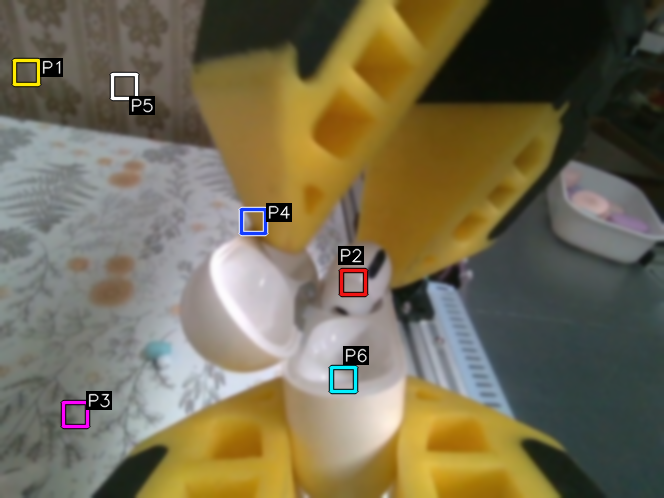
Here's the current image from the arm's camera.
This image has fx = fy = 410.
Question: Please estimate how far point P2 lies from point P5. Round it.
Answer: 0.72 metres

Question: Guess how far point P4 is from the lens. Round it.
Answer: 0.08 metres

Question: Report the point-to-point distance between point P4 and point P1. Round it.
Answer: 0.78 metres

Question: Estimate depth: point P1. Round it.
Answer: 0.63 metres

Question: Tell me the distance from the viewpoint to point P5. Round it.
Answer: 0.66 metres

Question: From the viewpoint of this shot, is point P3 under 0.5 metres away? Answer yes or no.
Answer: yes

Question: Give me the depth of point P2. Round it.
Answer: 0.09 metres

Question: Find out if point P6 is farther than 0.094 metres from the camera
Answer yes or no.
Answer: no

